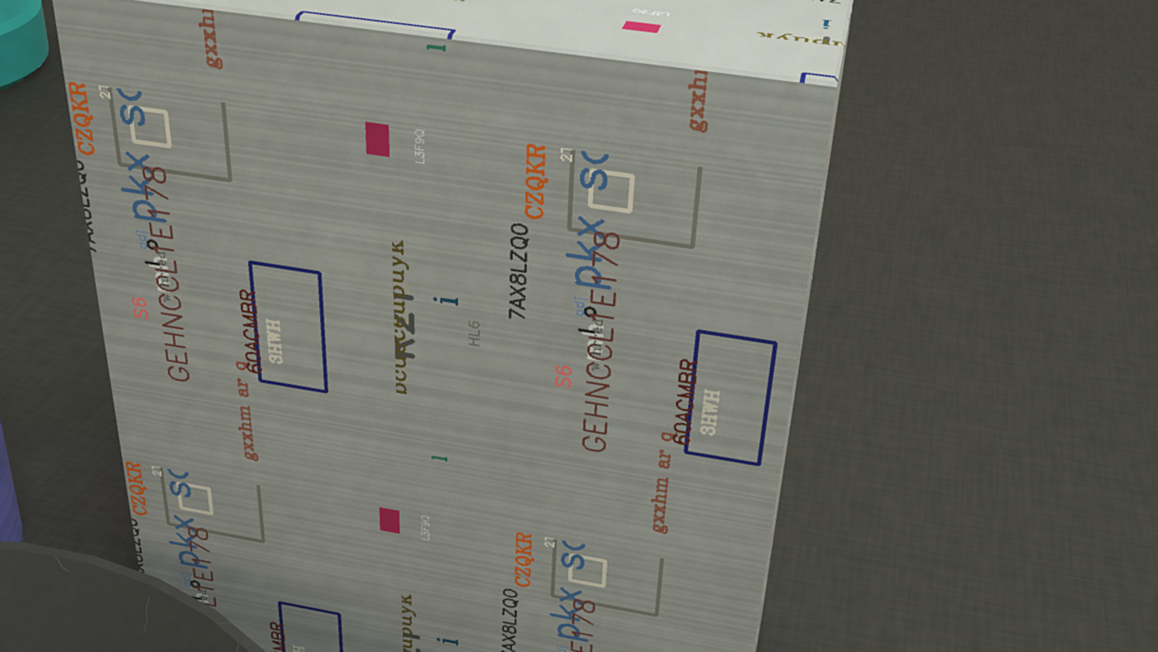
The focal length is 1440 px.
Along the camera's viewing axis, the spot at pixel [652, 500] is 0.355 m out.
Looking at the spot at pixel [590, 311] and the spot at pixel [49, 351], the camera sits closer to the spot at pixel [590, 311].
The z-distance from the camera to the spot at pixel [815, 69] is 0.296 m.
Comparing how far the spot at pixel [1122, 598] and the spot at pixel [436, 619] are from the camera, the farther is the spot at pixel [1122, 598].
The spot at pixel [543, 319] is at a depth of 0.335 m.
